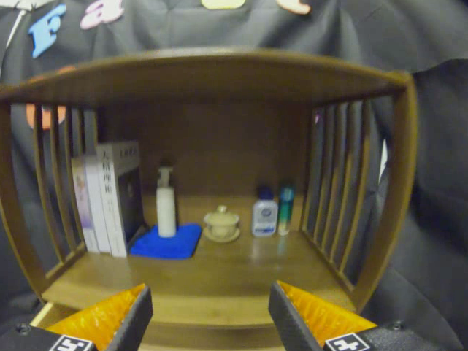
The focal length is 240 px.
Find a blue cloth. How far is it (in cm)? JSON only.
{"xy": [175, 248], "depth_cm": 48.6}
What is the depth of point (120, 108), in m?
0.517
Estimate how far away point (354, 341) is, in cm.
6.2
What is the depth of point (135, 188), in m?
0.539
